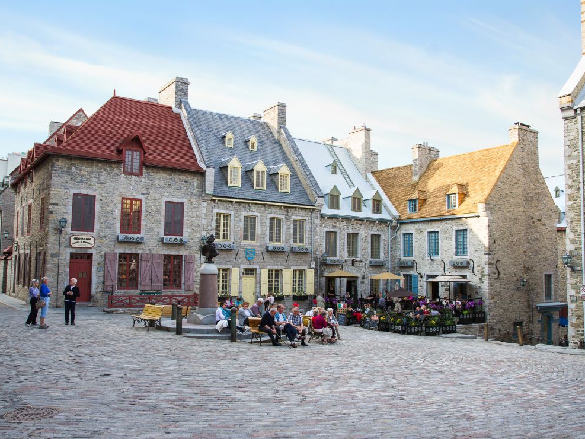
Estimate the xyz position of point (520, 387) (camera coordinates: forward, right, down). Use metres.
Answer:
(10.36, 4.55, 3.35)

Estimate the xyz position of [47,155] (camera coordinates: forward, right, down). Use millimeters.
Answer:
(23869, -11120, -2923)

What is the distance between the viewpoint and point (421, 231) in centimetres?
3241

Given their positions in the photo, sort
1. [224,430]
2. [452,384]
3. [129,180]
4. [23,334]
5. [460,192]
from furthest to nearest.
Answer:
[460,192] → [129,180] → [23,334] → [452,384] → [224,430]

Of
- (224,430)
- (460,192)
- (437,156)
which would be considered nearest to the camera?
(224,430)

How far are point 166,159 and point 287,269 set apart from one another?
8897 millimetres

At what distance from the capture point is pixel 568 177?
21287mm

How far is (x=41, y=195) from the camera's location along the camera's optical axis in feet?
83.1

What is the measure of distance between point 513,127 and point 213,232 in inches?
728

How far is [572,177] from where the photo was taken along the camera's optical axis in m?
21.1

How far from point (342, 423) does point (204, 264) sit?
38.2ft

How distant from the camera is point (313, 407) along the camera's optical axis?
8192mm

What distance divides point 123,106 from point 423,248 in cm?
1918

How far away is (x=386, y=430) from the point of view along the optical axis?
7.08 m

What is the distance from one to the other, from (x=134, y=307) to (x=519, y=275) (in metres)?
21.1

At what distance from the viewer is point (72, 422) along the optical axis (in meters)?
6.96

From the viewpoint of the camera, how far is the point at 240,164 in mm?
29021

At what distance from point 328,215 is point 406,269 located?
255 inches

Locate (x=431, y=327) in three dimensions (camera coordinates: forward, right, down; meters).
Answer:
(22.65, 6.03, 4.68)

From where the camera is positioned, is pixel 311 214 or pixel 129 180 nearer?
pixel 129 180

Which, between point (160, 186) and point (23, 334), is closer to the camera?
point (23, 334)

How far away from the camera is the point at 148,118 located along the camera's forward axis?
2811 cm

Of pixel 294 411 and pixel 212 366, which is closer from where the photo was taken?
pixel 294 411
